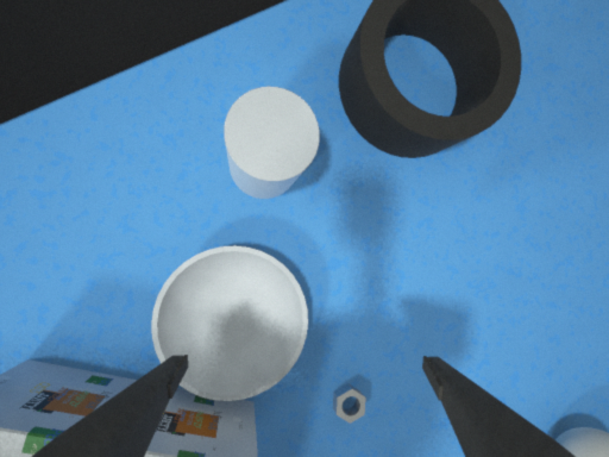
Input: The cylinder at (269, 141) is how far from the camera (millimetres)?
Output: 174 mm, roughly.
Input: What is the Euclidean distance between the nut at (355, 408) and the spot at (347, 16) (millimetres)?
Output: The distance is about 272 mm.
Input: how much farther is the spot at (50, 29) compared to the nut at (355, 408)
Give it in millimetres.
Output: Depth difference is 375 mm.
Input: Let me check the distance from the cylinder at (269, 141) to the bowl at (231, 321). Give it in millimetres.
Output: Looks like 122 mm.
